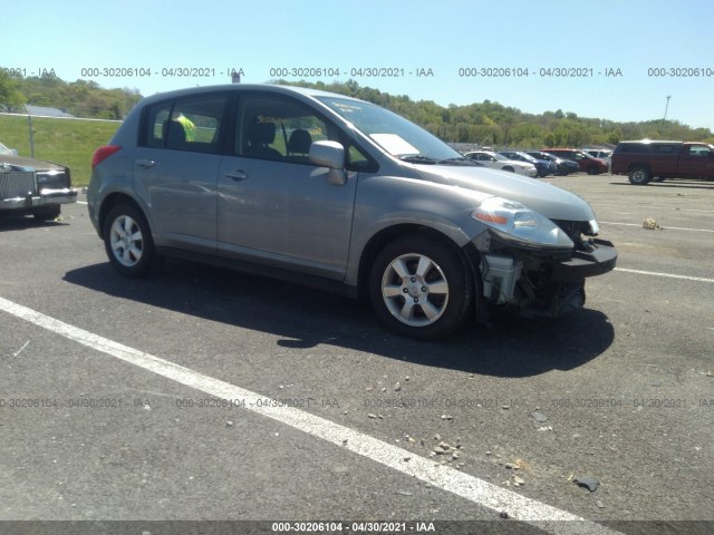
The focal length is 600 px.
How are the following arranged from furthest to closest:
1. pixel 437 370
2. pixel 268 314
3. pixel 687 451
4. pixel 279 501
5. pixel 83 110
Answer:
pixel 83 110 > pixel 268 314 > pixel 437 370 > pixel 687 451 > pixel 279 501

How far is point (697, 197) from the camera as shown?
1972 centimetres

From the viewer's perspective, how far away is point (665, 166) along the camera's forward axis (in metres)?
27.7

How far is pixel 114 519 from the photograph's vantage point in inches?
94.1

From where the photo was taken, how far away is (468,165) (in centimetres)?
502

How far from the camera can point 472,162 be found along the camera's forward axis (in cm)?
539

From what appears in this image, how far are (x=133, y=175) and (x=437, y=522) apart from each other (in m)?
4.58

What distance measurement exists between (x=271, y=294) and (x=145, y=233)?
1.40 metres

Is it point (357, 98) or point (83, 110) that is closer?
point (357, 98)

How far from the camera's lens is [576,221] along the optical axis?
4.45 metres

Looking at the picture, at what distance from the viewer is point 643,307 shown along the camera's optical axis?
17.7 ft

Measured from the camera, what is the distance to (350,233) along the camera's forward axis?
14.8ft

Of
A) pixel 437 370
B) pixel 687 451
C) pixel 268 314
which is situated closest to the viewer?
pixel 687 451

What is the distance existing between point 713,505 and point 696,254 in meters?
6.40

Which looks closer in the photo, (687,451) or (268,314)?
(687,451)

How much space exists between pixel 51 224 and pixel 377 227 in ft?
23.0

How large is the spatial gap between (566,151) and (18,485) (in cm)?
4248

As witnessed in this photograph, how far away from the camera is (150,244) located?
19.1 ft

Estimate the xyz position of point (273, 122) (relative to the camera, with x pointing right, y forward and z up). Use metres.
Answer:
(-0.70, 5.04, 1.23)

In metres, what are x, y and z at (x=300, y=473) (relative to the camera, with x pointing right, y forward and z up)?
(-0.26, 2.72, -0.94)

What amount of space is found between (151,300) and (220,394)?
86.5 inches

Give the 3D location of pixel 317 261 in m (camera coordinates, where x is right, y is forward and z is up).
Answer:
(-0.31, 4.74, 0.05)

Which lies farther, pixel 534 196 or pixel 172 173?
pixel 172 173
